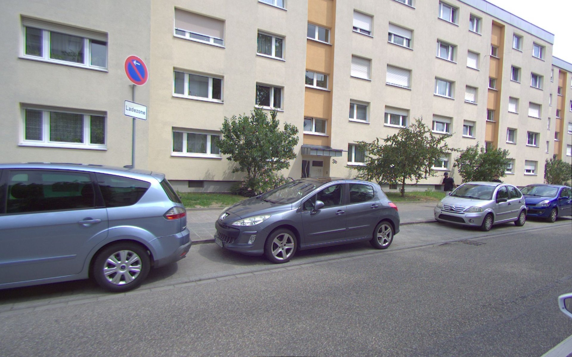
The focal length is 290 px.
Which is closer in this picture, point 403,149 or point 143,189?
point 143,189

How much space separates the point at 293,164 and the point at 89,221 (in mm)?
14093

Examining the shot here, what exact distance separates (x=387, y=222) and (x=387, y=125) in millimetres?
15331

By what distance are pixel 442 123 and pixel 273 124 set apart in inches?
643

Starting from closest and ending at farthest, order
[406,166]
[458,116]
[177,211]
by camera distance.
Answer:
[177,211] < [406,166] < [458,116]

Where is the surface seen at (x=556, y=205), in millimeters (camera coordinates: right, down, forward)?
(11145, 980, 12185)

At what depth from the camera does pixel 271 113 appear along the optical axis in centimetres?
1424

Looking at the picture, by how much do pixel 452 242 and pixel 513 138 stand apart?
27858mm

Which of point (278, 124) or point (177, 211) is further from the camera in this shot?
point (278, 124)

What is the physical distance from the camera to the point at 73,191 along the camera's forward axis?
366 centimetres

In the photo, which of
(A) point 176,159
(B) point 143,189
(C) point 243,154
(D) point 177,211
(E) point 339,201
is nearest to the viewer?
(B) point 143,189

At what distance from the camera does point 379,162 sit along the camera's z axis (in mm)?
16926

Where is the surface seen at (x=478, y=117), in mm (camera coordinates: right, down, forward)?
(16569, -5293, 25488)

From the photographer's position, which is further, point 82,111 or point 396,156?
point 396,156

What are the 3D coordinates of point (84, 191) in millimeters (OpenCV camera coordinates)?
(-2534, 130, 3645)

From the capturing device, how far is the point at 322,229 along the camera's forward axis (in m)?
5.74

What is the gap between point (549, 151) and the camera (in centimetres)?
3680

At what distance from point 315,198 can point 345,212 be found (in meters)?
0.88

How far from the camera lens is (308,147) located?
54.2ft

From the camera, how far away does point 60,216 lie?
11.6 feet

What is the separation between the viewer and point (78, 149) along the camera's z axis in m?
10.5

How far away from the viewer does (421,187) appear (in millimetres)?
22684

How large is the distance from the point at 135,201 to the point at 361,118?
1784 centimetres
